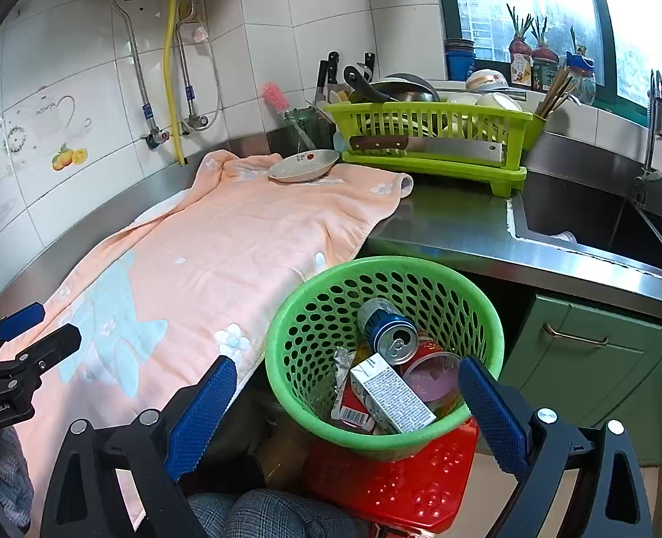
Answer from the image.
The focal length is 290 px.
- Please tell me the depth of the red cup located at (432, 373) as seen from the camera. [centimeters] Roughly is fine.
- 34 cm
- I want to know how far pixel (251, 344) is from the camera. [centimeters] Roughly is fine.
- 31 cm
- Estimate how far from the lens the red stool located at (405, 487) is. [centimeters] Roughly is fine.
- 35 cm
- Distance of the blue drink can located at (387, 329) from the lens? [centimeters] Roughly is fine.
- 33 cm
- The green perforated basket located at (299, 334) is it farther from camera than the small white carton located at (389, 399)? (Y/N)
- Y
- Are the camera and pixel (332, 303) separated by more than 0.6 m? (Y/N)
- N
